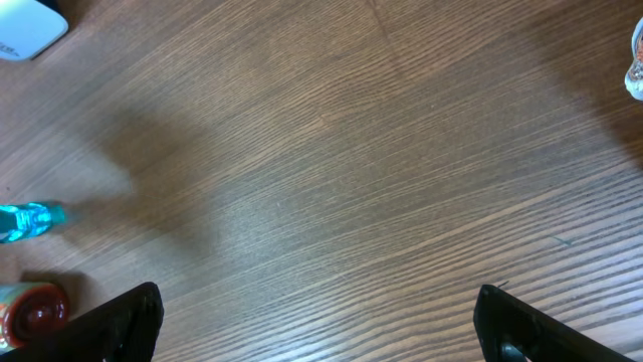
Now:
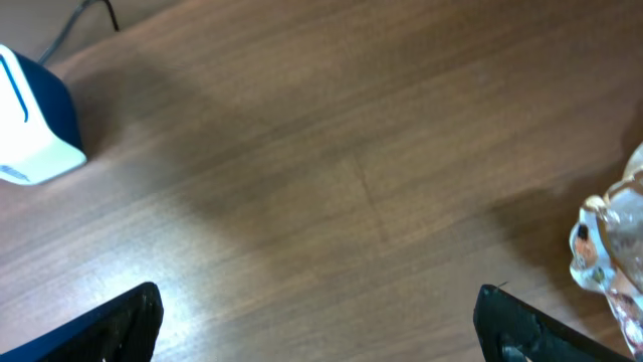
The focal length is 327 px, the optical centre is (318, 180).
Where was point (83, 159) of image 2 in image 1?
[65, 25]
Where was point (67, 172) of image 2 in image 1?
[54, 42]
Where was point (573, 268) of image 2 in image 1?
[630, 77]
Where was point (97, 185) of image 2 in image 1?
[88, 54]
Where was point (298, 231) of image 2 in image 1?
[303, 77]
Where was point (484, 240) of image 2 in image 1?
[519, 64]
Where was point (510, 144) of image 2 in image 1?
out of view
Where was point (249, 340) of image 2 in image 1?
[263, 192]
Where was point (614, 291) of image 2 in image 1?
out of view
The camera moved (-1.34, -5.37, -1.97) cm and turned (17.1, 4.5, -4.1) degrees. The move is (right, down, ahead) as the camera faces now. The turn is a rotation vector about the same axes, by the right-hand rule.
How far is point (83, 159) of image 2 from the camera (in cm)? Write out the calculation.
In image 1: (65, 25)
Lens distortion: small
With the camera's turn undone = (65, 25) rotated by (-17.1, -4.5, 4.1) degrees = (58, 109)
Disparity in y = 109 - 159 = -50 px
Pixels from centre = 109 - 180 = -71 px
Depth = (focal length * move down - pixels from centre * move ahead) / disparity = (327 * (-5.37) - (-71) * (-1.97)) / (-50) = (-1755.99 - 139.87) / (-50) = -1895.86 / (-50) = 37.9 cm
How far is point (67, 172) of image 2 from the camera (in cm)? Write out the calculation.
In image 1: (54, 42)
Lens distortion: small
With the camera's turn undone = (54, 42) rotated by (-17.1, -4.5, 4.1) degrees = (42, 123)
Disparity in y = 123 - 172 = -49 px
Pixels from centre = 123 - 180 = -57 px
Depth = (focal length * move down - pixels from centre * move ahead) / disparity = (327 * (-5.37) - (-57) * (-1.97)) / (-49) = (-1755.99 - 112.29) / (-49) = -1868.28 / (-49) = 38.1 cm
